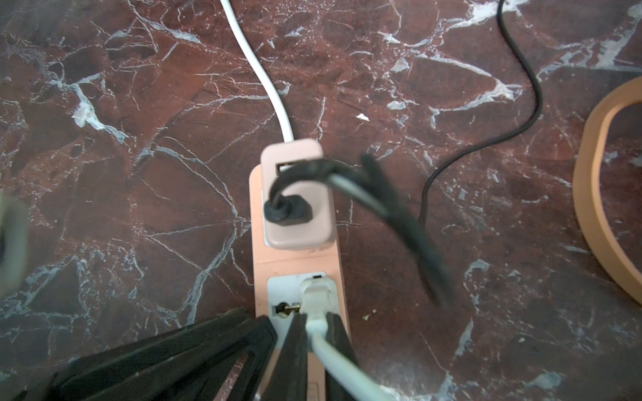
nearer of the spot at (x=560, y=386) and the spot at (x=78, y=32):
the spot at (x=560, y=386)
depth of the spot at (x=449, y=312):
0.138m
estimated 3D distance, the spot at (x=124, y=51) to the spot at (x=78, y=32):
0.065m
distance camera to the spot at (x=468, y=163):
0.154m
